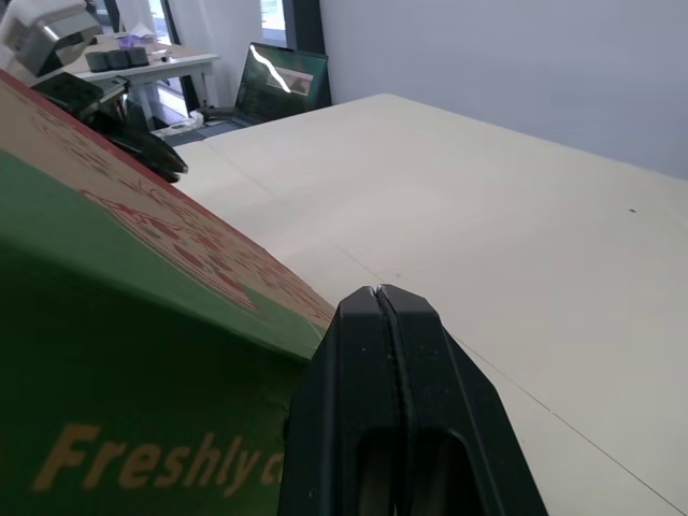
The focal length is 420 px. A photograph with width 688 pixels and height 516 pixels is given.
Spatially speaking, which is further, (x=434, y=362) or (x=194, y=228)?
(x=194, y=228)

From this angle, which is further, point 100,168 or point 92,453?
point 100,168

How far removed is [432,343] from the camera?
69 mm

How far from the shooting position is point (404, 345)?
0.07 meters

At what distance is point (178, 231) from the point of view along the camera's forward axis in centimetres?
12.1

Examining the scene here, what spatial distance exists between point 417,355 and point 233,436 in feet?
0.14

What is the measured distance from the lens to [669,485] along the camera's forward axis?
21.4cm

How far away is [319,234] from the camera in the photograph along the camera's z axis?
433mm

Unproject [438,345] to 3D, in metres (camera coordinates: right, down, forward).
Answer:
(0.016, 0.014, 0.069)

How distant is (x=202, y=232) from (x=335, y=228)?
0.30 metres

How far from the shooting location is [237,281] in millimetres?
118

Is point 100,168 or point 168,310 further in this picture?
point 100,168

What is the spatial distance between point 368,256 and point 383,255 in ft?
0.05

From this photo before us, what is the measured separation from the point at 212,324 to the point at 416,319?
35 millimetres

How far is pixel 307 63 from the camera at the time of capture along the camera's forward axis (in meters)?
1.08

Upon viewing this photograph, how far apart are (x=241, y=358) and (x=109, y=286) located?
0.03 metres

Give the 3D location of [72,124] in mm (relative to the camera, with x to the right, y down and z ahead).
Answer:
(-91, -45, 140)

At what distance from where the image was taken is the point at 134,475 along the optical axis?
0.07 metres

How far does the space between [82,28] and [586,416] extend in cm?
37.0

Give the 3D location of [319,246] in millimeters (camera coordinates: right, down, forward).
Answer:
(-23, -12, 414)

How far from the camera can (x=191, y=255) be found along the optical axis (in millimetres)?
105
